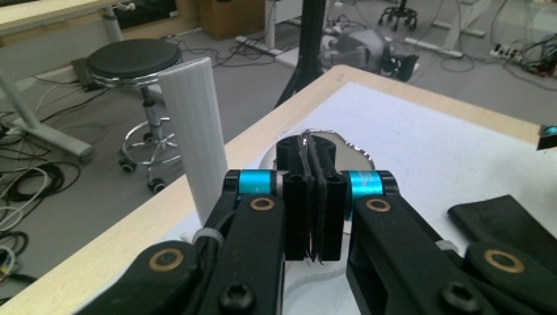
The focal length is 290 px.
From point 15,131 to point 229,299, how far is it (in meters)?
1.937

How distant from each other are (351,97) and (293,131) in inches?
6.87

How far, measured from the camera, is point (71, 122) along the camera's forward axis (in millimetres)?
1564

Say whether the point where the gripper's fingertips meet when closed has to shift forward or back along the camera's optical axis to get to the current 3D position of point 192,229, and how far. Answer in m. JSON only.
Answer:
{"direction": "forward", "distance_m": 0.234}

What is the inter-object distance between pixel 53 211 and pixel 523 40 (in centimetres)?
340.1

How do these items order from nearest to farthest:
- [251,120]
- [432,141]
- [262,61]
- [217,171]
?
1. [217,171]
2. [432,141]
3. [251,120]
4. [262,61]

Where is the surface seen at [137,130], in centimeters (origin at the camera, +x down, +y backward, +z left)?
(-13.5, -141.9, 70.6)

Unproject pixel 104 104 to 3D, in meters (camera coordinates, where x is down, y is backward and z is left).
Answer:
(-0.321, -1.701, 1.047)

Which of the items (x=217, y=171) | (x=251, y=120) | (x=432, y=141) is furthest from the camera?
(x=251, y=120)

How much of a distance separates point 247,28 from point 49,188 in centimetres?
200.8

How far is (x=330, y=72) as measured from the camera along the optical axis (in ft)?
2.334

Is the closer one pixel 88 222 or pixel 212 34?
pixel 88 222

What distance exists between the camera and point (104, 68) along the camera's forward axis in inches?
35.77

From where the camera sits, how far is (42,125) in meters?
1.409

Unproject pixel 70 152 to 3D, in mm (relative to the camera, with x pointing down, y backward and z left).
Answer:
(-23, -1381, 1018)

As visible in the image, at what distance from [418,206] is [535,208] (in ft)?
0.539

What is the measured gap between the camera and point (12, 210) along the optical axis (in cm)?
113.2

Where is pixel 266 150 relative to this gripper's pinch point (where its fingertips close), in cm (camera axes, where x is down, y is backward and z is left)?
(-2.0, -36.2, 3.1)

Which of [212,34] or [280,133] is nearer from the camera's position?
[280,133]

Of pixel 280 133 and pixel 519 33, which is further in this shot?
pixel 519 33

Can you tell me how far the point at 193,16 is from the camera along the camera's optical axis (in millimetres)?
2577

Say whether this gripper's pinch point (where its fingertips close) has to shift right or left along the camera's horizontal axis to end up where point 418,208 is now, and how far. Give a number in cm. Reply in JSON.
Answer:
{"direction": "right", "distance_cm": 17.9}

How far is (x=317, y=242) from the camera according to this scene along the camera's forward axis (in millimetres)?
90

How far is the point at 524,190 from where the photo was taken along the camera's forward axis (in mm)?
412

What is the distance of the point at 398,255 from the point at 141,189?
1.337m

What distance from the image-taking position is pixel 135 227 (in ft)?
1.194

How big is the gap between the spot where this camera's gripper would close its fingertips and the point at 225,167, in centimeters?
4.1
